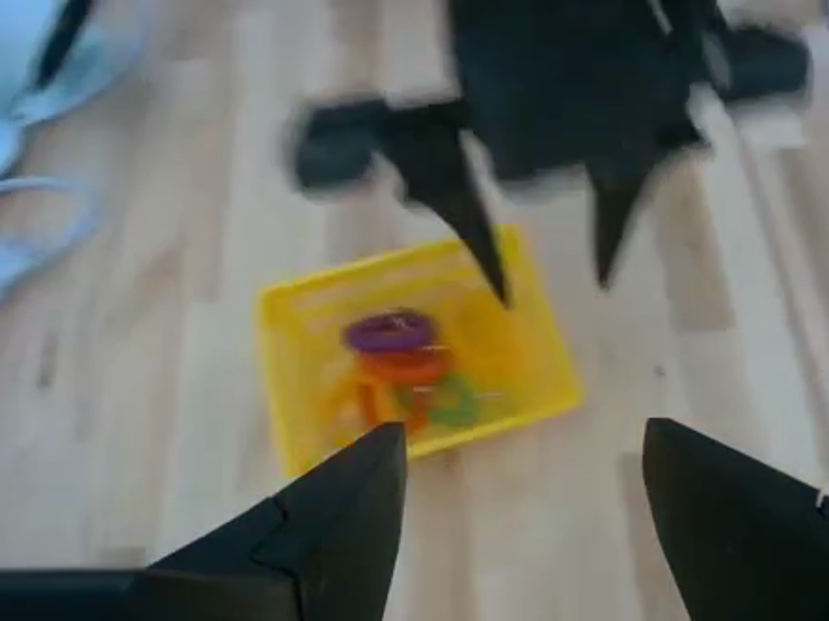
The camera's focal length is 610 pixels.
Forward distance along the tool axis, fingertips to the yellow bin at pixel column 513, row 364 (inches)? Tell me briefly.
Close to 10in.
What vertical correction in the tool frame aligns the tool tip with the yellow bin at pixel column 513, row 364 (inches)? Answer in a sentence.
You'd move 3in down.
